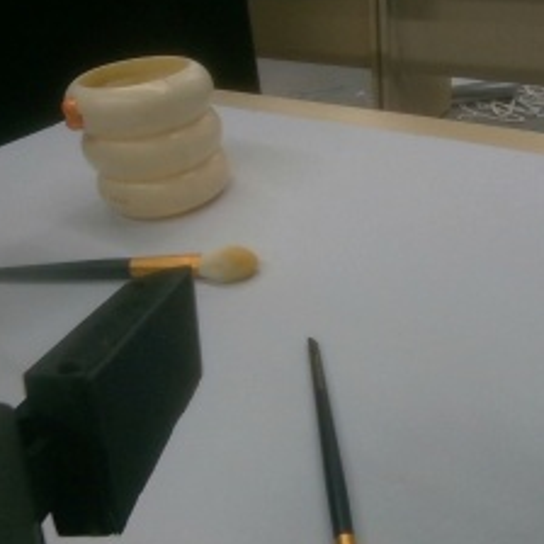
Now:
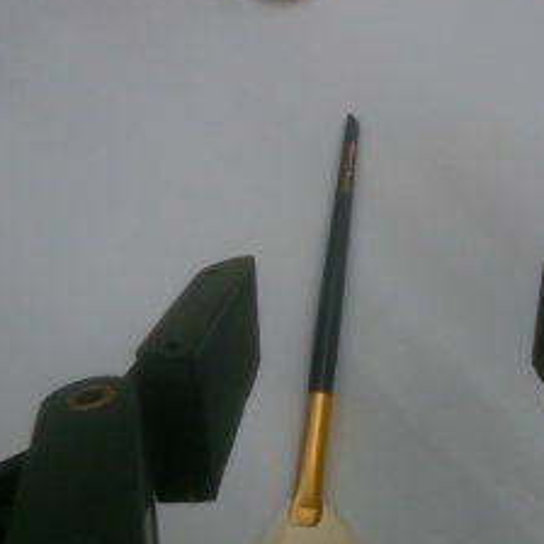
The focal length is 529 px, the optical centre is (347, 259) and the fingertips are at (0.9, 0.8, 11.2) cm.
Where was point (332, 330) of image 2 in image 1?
[338, 485]
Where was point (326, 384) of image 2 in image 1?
[347, 527]
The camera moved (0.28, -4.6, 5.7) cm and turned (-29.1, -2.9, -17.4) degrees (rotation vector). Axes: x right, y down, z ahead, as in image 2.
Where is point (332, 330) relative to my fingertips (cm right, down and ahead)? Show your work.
Same point in image 1: (338, 485)
Lens distortion: small
With the camera's turn undone = (338, 485) rotated by (29.1, 2.9, 17.4) degrees = (342, 199)
Disparity in y = 199 − 330 = -131 px
Pixels from centre = 199 − 259 = -60 px
Depth = (focal length × move down − pixels from centre × move ahead) ÷ disparity = (529 × (-4.6) − (-60) × 5.7) ÷ (-131) = (-2433.4 − (-342)) ÷ (-131) = -2091.4 ÷ (-131) = 16.0 cm
Right of the camera = (x − centre x) × depth ÷ focal length = (332 − 347) × 16.0 ÷ 529 = -0.5 cm
Down from the camera = (y − centre y) × depth ÷ focal length = (330 − 259) × 16.0 ÷ 529 = 2.1 cm
From the fingertips = (right, down, depth) − fingertips = (-0.5, 2.1, 16.0) − (0.9, 0.8, 11.2) = (-1.4, 1.3, 4.8) cm
Between the fingers? no
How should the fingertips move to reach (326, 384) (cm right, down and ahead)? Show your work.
Same point in image 1: (347, 527)
Lens distortion: small
With the camera's turn undone = (347, 527) rotated by (29.1, 2.9, 17.4) degrees = (339, 235)
Disparity in y = 235 − 384 = -149 px
Pixels from centre = 235 − 259 = -24 px
Depth = (focal length × move down − pixels from centre × move ahead) ÷ disparity = (529 × (-4.6) − (-24) × 5.7) ÷ (-149) = (-2433.4 − (-136.8)) ÷ (-149) = -2296.6 ÷ (-149) = 15.4 cm
Right of the camera = (x − centre x) × depth ÷ focal length = (326 − 347) × 15.4 ÷ 529 = -0.6 cm
Down from the camera = (y − centre y) × depth ÷ focal length = (384 − 259) × 15.4 ÷ 529 = 3.6 cm
From the fingertips = (right, down, depth) − fingertips = (-0.6, 3.6, 15.4) − (0.9, 0.8, 11.2) = (-1.5, 2.8, 4.2) cm
Between the fingers? no
